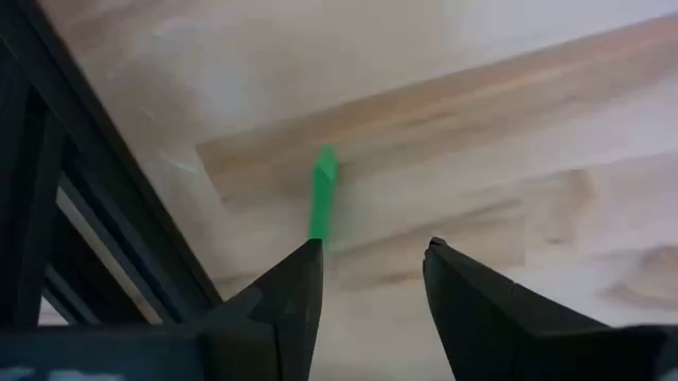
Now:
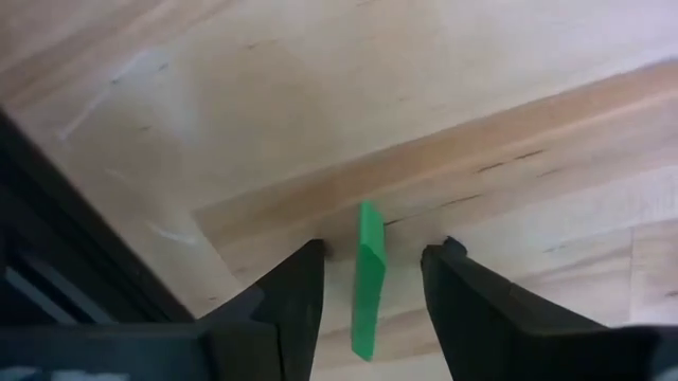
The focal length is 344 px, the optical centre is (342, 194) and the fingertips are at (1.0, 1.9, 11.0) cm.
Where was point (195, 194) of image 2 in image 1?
[200, 131]
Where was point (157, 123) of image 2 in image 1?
[178, 74]
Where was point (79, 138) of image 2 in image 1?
[121, 79]
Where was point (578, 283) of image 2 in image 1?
[481, 228]
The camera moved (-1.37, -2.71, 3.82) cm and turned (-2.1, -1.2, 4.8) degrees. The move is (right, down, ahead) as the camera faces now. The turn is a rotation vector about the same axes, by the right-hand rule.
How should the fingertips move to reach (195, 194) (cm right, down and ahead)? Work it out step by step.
Same point in image 1: (200, 131)
Lens distortion: small
Corrected for the turn = (200, 131) rotated by (2.1, 1.2, -4.8) degrees = (202, 130)
Parallax in y = 130 − 194 = -64 px
Pixels from centre = 130 − 194 = -64 px
Depth = (focal length × move down − pixels from centre × move ahead) ÷ parallax = (344 × (-2.71) − (-64) × 3.82) ÷ (-64) = (-932.24 − (-244.48)) ÷ (-64) = -687.76 ÷ (-64) = 10.7 cm
Right of the camera = (x − centre x) × depth ÷ focal length = (195 − 342) × 10.7 ÷ 344 = -4.6 cm
Down from the camera = (y − centre y) × depth ÷ focal length = (194 − 194) × 10.7 ÷ 344 = 0.0 cm
Offset = (right, down, depth) − fingertips = (-4.6, 0.0, 10.7) − (1.0, 1.9, 11.0) = (-5.6, -1.9, -0.3) cm
Between the fingers? no
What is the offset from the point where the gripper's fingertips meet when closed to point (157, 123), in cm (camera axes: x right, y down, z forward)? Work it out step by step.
Same point in image 1: (178, 74)
Lens distortion: small
Corrected for the turn = (178, 74) rotated by (2.1, 1.2, -4.8) degrees = (175, 75)
Parallax in y = 75 − 123 = -48 px
Pixels from centre = 75 − 194 = -119 px
Depth = (focal length × move down − pixels from centre × move ahead) ÷ parallax = (344 × (-2.71) − (-119) × 3.82) ÷ (-48) = (-932.24 − (-454.58)) ÷ (-48) = -477.66 ÷ (-48) = 10.0 cm
Right of the camera = (x − centre x) × depth ÷ focal length = (157 − 342) × 10.0 ÷ 344 = -5.4 cm
Down from the camera = (y − centre y) × depth ÷ focal length = (123 − 194) × 10.0 ÷ 344 = -2.1 cm
Offset = (right, down, depth) − fingertips = (-5.4, -2.1, 10.0) − (1.0, 1.9, 11.0) = (-6.4, -4.0, -1.0) cm
Between the fingers? no
